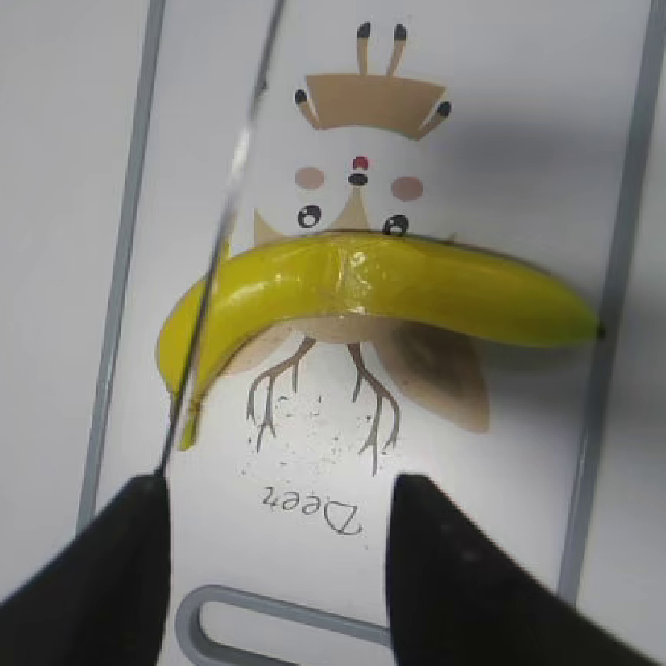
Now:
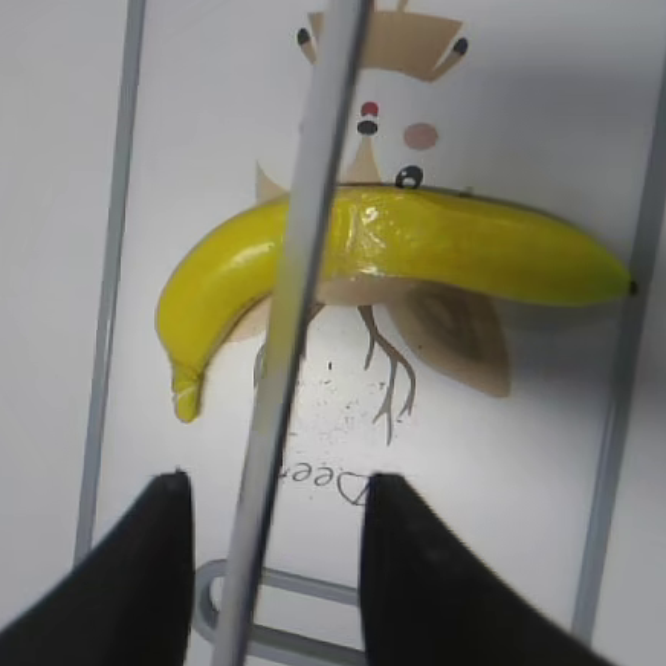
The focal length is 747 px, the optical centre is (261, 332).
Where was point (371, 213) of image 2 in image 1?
[359, 257]
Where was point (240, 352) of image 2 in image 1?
[235, 384]
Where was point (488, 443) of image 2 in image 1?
[467, 476]
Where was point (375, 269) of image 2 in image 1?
[362, 309]
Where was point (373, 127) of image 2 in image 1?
[363, 179]
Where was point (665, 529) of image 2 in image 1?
[634, 562]
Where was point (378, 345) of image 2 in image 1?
[365, 381]
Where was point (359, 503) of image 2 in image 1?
[345, 530]
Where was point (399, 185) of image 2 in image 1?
[386, 232]
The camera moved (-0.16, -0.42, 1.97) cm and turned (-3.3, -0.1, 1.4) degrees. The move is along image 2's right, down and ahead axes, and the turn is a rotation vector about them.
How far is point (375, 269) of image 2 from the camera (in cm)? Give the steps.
Match in image 1: (362, 309)
Lens distortion: small
With the camera's turn undone = (362, 309) rotated by (3.3, 0.1, -1.4) degrees = (363, 263)
Shift in x = 363 - 375 = -12 px
Pixels from centre = 363 - 261 = 102 px
Depth = (focal length * move right - pixels from centre * move ahead) / shift = (747 * (-0.16) - 102 * 1.97) / (-12) = (-119.52 - 200.94) / (-12) = -320.46 / (-12) = 26.7 cm
